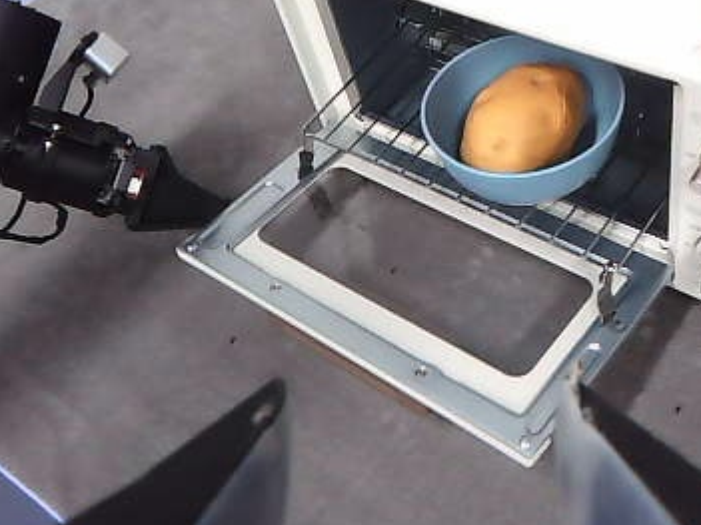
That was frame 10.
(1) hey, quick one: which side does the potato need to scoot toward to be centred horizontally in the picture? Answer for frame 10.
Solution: Left
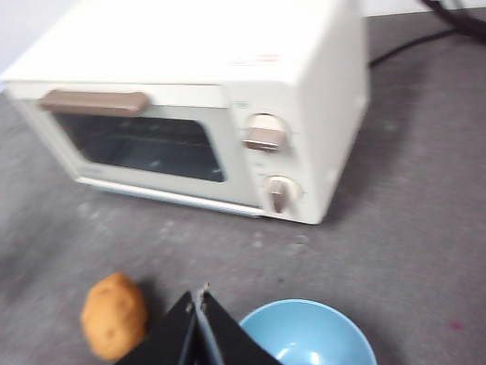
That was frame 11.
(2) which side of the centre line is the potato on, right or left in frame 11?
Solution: Left
